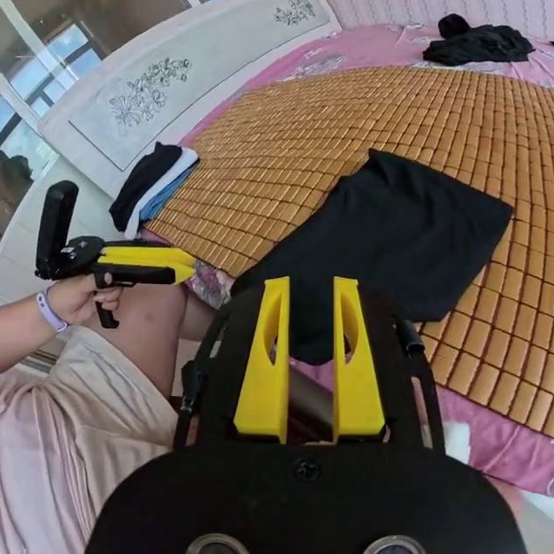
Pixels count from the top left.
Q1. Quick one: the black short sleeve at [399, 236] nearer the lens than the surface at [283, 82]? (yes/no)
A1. yes

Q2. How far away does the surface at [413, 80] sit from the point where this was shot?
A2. about 18.5 inches

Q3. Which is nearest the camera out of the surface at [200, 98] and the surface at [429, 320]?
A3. the surface at [429, 320]

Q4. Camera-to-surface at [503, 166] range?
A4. about 9.9 inches

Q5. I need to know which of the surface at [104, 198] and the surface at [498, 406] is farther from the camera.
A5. the surface at [104, 198]

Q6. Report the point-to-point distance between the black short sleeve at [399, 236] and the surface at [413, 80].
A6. about 22.7 inches

